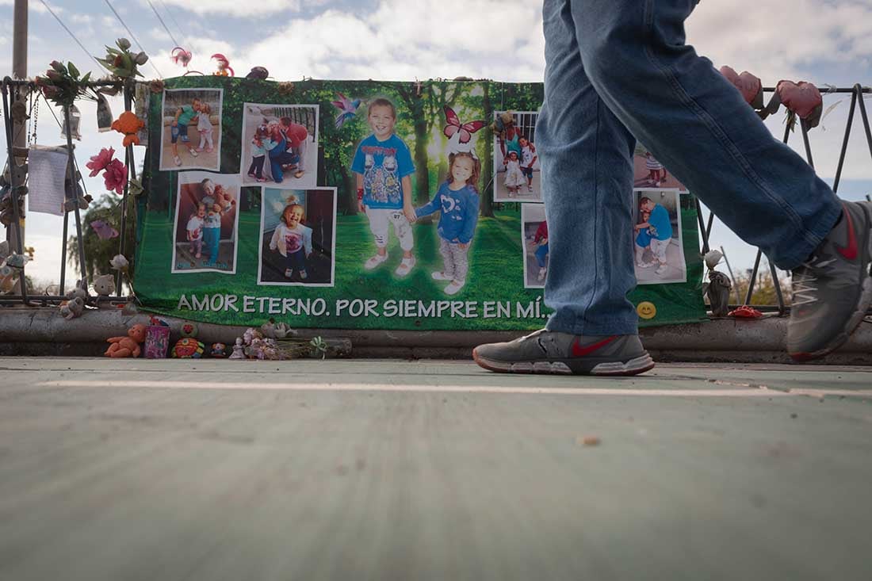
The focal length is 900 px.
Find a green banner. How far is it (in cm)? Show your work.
Location: (374, 207)
Edges: (147, 189), (697, 237)
Apparent size = sqrt((697 - 147)**2 + (237 - 189)**2) = 552 px
Real size ~ 179.8 cm
Distance from the camera = focal length * real size / apparent size = 900 * 179.8 / 552 = 293.2 cm
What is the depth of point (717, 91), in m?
1.531
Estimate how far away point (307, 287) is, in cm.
289.4
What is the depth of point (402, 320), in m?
2.879
